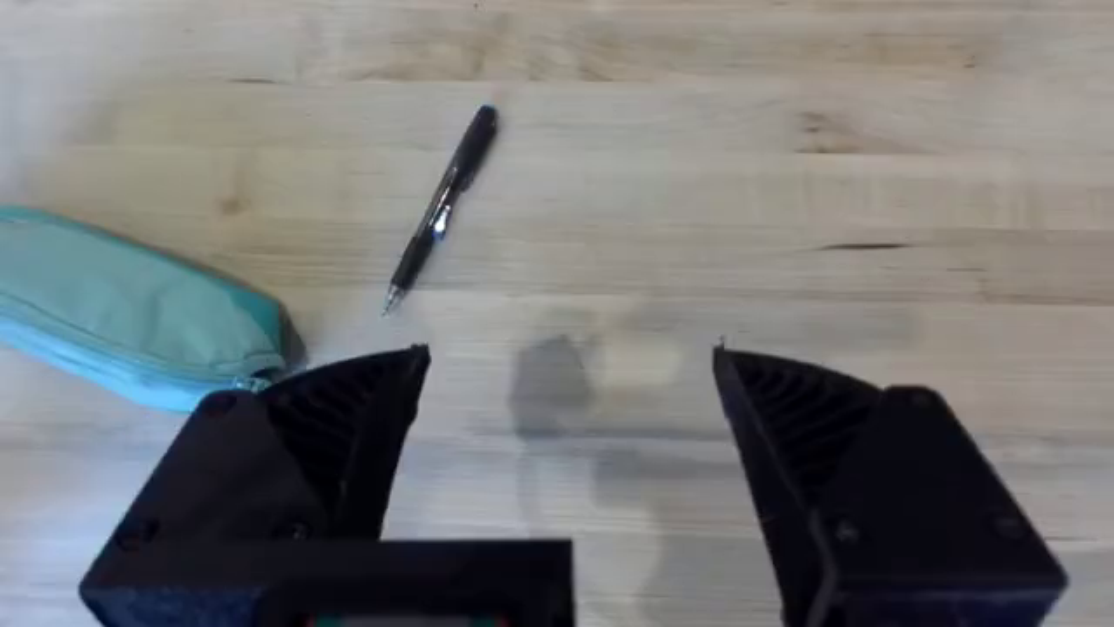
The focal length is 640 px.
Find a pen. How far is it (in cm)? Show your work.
Pixel: (477, 140)
Edge pixels: (389, 313), (493, 108)
Apparent size = sqrt((493 - 389)^2 + (313 - 108)^2) = 230 px
Real size: about 14.6 cm
Distance from the camera = focal length * real size / apparent size = 640 * 14.6 / 230 = 40.6 cm
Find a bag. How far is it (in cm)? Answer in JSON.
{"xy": [141, 323], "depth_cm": 33.5}
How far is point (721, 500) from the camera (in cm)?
38.8
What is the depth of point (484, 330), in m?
0.40
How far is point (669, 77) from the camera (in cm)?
40.7
